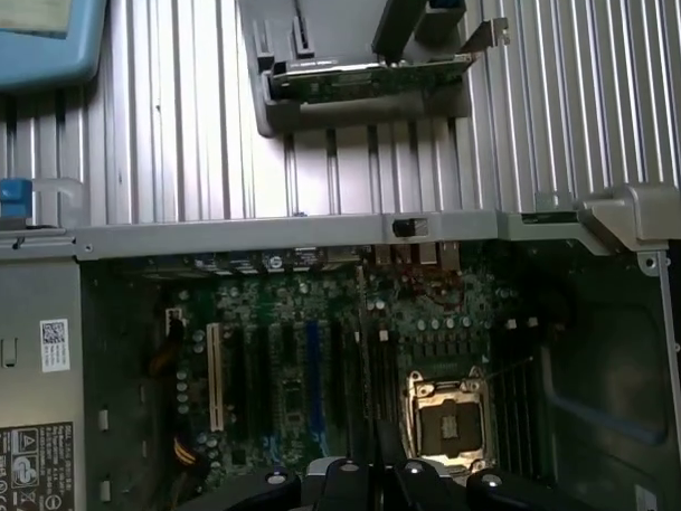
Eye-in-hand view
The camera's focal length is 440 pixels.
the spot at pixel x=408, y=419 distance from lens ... 379 mm
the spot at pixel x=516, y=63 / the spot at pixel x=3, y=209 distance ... 455 mm
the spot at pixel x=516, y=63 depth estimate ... 452 mm
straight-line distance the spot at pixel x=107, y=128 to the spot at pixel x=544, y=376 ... 454 mm
